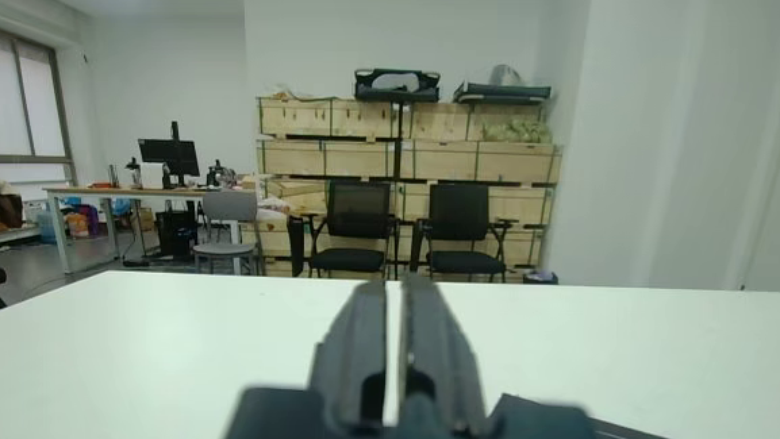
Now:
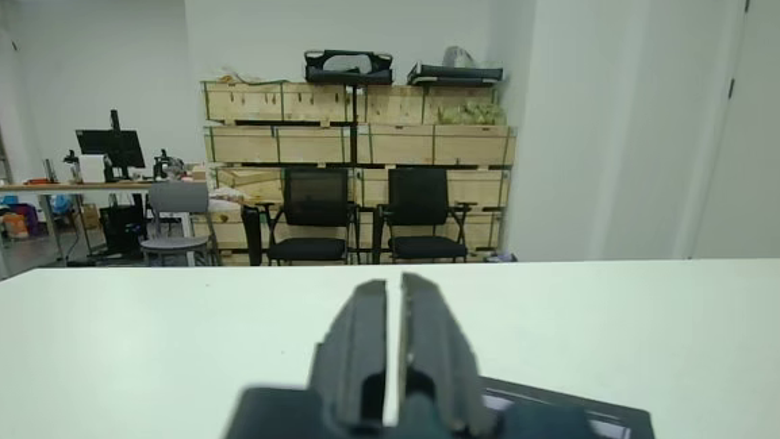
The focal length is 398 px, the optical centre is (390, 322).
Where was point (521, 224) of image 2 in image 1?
[563, 243]
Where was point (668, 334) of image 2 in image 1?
[710, 366]
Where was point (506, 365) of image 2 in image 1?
[542, 388]
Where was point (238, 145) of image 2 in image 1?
[287, 158]
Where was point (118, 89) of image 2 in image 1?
[180, 103]
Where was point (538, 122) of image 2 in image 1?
[585, 141]
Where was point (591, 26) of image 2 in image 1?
[643, 47]
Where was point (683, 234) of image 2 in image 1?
[735, 260]
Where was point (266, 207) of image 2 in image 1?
[310, 217]
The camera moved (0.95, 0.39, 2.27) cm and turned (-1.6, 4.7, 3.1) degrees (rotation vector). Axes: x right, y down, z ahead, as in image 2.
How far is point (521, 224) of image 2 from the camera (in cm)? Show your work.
Match in image 1: (563, 243)
Lens distortion: small
Without the rotation = (563, 243) rotated by (1.6, -4.7, -3.1) degrees = (522, 226)
Disparity in y = 226 - 224 = 2 px, too small to triangulate
Depth by eye ≈ 245.4 cm
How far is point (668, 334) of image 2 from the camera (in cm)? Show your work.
Match in image 1: (710, 366)
Lens distortion: small
Without the rotation = (710, 366) rotated by (1.6, -4.7, -3.1) degrees = (660, 337)
Disparity in x = 660 - 668 = -8 px, too small to triangulate
Depth by eye ≈ 39.9 cm
